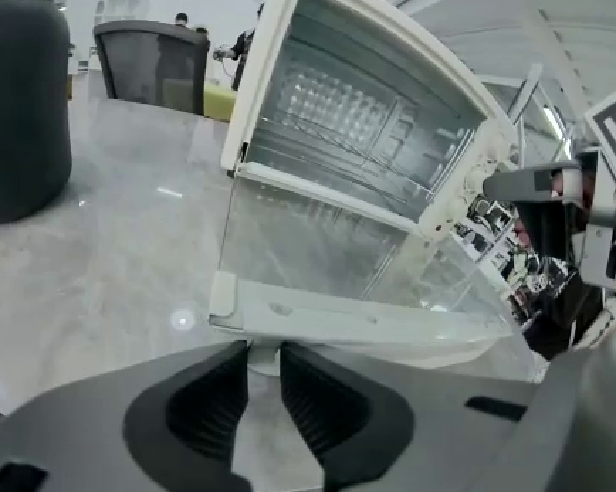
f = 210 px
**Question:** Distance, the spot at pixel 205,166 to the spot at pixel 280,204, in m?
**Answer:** roughly 0.125m

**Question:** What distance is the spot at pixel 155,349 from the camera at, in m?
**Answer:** 0.092m or so.

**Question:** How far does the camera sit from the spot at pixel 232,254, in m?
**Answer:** Somewhere near 0.173m.

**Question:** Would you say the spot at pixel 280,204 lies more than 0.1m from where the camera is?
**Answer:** yes

